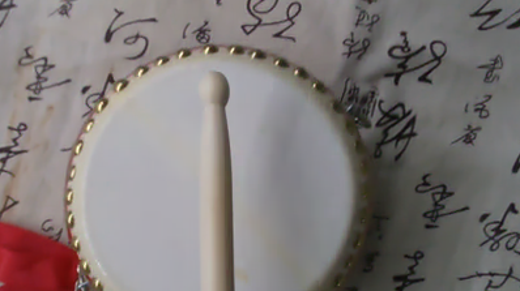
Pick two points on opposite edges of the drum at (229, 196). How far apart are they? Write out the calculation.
True span: about 16.0 cm
Edges: (65, 196), (366, 196)
Span in pixels = 366 - 65 = 301 px
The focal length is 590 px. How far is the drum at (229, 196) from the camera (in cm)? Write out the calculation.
Distance = focal length * true span / span in pixels = 590 * 16.0 / 301 = 31.4 cm
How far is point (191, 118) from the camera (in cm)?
30.9
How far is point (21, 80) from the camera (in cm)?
42.5
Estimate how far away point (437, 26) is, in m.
0.412
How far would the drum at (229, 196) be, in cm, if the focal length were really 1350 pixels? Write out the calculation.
Distance = focal length * true span / span in pixels = 1350 * 16.0 / 301 = 71.8 cm
